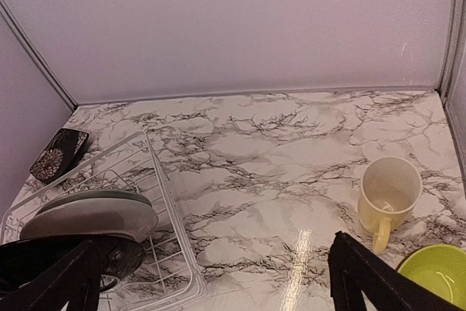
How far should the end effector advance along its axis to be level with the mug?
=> Around 176 millimeters
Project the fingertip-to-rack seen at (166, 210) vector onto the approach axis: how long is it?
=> Around 295 millimeters
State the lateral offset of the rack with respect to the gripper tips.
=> Left 80 millimeters
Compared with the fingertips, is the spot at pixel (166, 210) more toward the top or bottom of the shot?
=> Top
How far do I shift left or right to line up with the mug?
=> Right 250 millimeters
